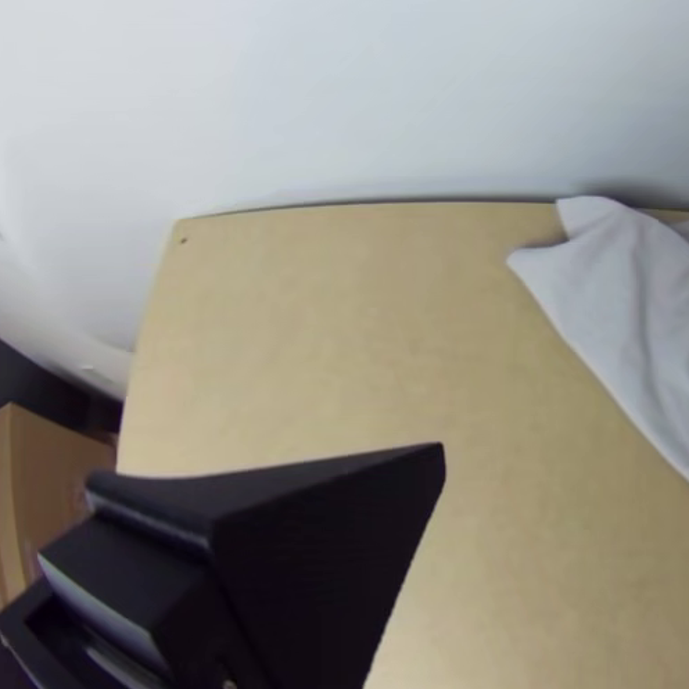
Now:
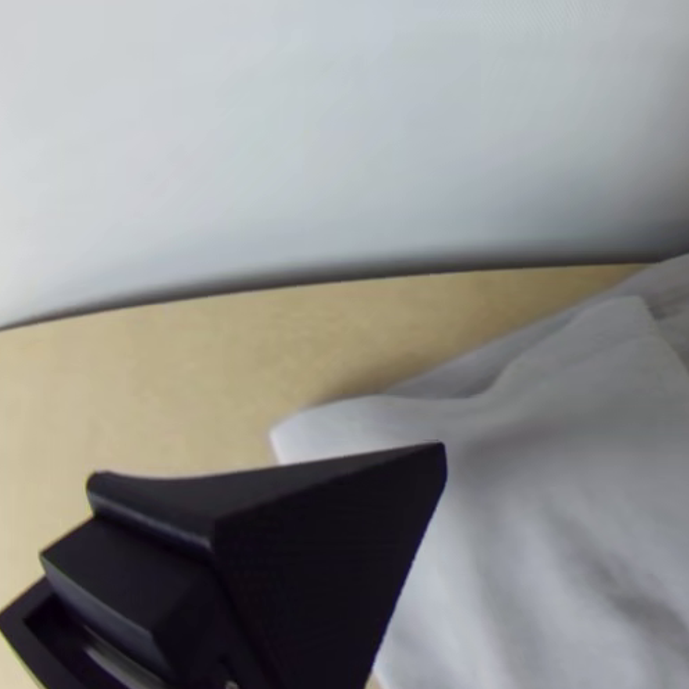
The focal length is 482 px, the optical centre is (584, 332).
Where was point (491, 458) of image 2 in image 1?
out of view
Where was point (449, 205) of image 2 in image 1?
[676, 183]
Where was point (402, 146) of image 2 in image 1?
[671, 155]
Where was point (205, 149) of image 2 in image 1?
[583, 134]
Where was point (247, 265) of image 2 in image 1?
[561, 192]
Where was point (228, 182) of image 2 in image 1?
[584, 151]
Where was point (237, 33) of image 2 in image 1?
[631, 95]
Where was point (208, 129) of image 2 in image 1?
[592, 127]
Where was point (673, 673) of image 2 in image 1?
out of view
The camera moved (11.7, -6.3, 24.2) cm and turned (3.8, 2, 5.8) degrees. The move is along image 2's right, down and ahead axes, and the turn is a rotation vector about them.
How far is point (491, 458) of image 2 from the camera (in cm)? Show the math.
Match in image 1: out of view, so can't triangulate
Estimated depth ~ 16.0 cm
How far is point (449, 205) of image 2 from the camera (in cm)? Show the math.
Match in image 1: (676, 183)
Lens distortion: too large to triangulate
Estimated depth ~ 19.8 cm
